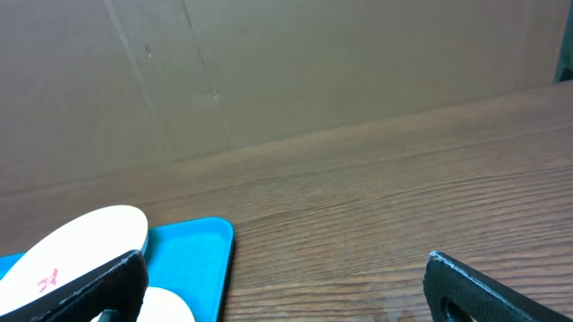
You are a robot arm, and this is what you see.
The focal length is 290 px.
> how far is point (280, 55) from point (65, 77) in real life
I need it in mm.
approx. 441mm
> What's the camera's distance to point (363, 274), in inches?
approx. 11.2in
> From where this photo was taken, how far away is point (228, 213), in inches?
approx. 16.9in
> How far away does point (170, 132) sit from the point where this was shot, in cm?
approx. 63.3cm
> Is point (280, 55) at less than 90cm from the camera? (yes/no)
yes
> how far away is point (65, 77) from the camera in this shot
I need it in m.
approx. 0.586m
